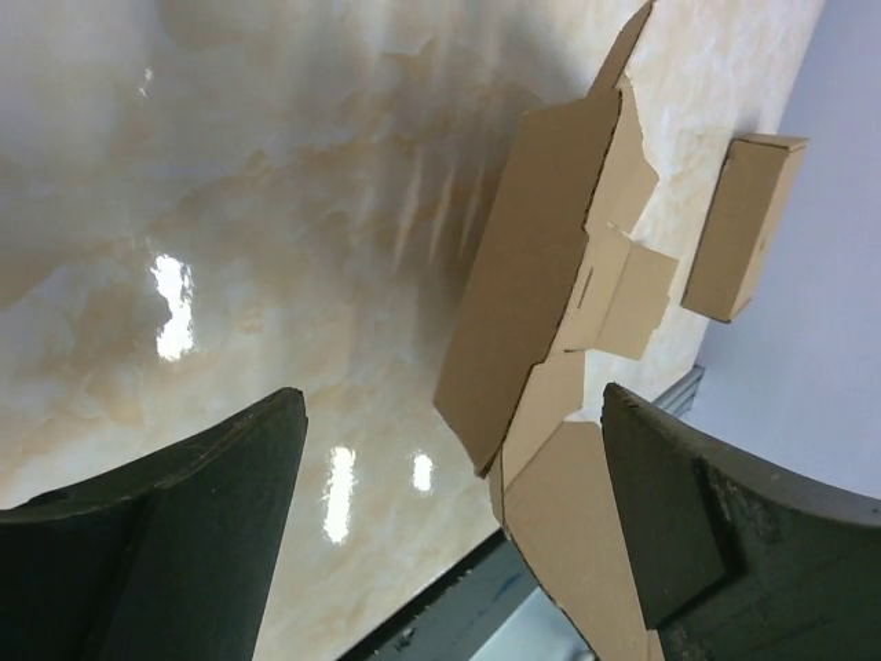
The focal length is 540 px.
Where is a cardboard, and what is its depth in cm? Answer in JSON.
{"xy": [757, 178], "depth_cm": 50.8}
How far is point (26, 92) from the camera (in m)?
0.112
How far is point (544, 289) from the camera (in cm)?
18.3
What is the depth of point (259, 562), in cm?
11.4
